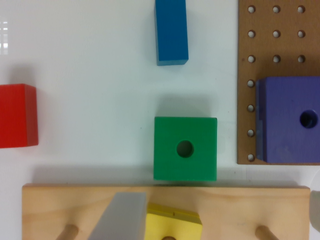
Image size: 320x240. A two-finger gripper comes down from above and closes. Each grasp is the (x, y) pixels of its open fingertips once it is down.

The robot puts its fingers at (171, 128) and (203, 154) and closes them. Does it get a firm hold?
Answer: No

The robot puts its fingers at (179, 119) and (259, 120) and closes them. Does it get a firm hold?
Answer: No

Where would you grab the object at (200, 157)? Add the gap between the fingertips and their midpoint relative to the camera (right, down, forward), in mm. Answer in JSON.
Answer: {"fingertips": [[143, 146], [223, 148]], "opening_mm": 81, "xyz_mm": [23, 28, 310]}

